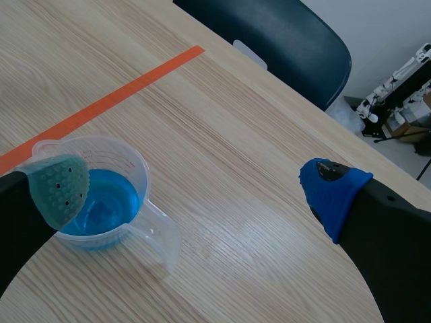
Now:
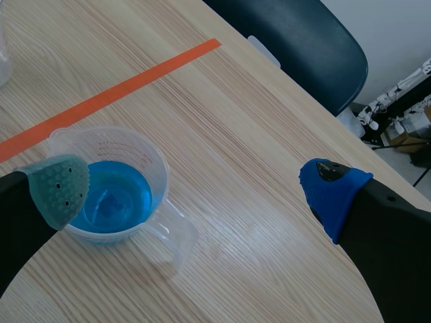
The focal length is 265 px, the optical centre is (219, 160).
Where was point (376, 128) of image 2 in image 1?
[375, 120]
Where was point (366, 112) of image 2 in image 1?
[364, 105]
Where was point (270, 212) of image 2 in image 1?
[261, 209]
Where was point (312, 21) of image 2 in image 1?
[292, 20]
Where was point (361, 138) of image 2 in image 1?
[362, 132]
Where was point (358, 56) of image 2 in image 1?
[341, 49]
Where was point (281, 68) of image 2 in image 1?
[268, 69]
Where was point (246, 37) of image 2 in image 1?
[231, 42]
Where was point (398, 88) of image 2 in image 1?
[393, 79]
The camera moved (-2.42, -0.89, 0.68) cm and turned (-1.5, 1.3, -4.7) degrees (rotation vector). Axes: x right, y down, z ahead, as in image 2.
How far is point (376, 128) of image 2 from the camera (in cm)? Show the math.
Match in image 1: (375, 120)
Lens distortion: small
Without the rotation = (375, 120) rotated by (1.5, -1.3, 4.7) degrees = (371, 126)
Parallax in x = 371 - 376 = -5 px, too small to triangulate
Depth by eye ~ 147.8 cm
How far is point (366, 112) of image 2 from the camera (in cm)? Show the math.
Match in image 1: (364, 105)
Lens distortion: small
Without the rotation = (364, 105) rotated by (1.5, -1.3, 4.7) degrees = (361, 110)
Parallax in x = 361 - 366 = -5 px, too small to triangulate
Depth by eye ~ 150.8 cm
